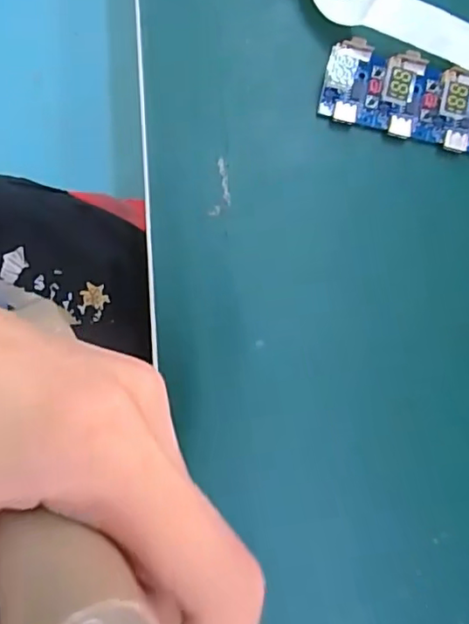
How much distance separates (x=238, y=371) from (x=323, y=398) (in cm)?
3.3

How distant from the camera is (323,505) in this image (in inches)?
8.86

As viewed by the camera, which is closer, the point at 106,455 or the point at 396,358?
the point at 106,455

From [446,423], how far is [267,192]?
0.107 m

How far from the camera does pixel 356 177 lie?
215 millimetres

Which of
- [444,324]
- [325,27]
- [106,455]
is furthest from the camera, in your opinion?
[444,324]

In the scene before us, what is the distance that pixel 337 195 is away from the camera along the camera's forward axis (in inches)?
8.47

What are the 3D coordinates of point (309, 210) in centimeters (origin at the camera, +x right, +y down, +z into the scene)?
(2.9, -4.0, 21.4)

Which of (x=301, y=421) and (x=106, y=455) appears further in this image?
(x=301, y=421)

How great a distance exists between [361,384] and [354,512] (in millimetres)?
43

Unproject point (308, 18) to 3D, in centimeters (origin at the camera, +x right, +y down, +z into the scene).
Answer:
(3.0, -11.5, 20.3)

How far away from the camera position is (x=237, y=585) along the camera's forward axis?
12.8 cm

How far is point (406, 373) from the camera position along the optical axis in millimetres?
224

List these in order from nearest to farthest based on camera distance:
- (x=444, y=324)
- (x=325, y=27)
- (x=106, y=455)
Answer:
(x=106, y=455) < (x=325, y=27) < (x=444, y=324)

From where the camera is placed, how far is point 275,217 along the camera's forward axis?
0.214 meters

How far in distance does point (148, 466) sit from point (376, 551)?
0.125m

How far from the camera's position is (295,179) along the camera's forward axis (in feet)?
0.702

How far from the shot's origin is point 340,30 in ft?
0.650

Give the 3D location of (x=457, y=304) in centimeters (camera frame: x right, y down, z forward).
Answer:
(8.4, -0.6, 22.0)

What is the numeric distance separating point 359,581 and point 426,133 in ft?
0.528

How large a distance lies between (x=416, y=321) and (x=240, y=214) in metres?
0.077

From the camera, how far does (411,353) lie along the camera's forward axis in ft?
0.731

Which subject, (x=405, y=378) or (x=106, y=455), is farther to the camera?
(x=405, y=378)
